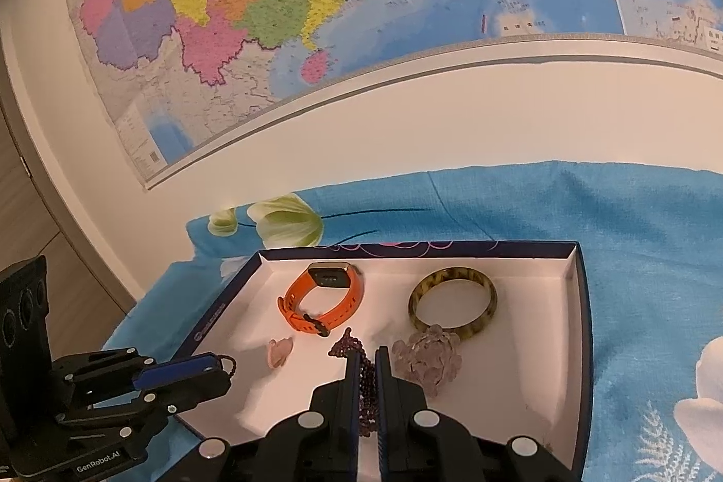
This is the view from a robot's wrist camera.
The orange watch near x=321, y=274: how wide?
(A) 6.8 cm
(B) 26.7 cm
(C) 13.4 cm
(A)
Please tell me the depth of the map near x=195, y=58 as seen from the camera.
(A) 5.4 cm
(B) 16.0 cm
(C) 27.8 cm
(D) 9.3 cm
(C)
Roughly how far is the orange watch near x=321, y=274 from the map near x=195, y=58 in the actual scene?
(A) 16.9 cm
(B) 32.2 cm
(B)
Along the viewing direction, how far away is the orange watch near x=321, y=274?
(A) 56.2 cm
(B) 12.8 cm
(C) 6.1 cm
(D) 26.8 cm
(D)
